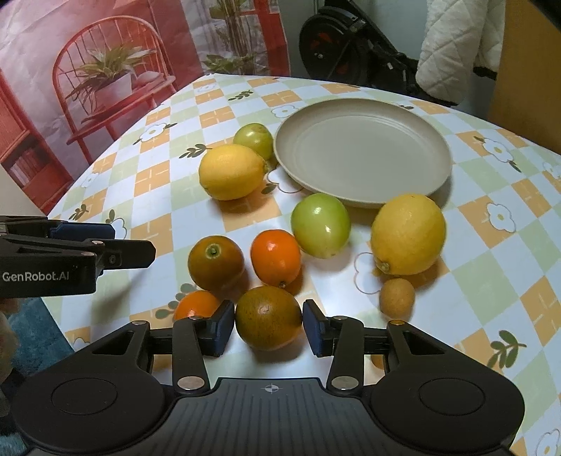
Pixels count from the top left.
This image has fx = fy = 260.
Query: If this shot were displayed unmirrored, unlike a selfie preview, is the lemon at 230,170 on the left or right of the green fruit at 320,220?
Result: Left.
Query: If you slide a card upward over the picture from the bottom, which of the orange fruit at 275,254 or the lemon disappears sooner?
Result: The orange fruit.
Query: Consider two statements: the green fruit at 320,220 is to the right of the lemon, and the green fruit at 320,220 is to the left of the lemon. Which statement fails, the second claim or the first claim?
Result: The second claim.
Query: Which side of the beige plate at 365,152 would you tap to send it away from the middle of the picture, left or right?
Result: Left.
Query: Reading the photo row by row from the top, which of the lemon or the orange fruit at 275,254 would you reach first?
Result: The lemon.
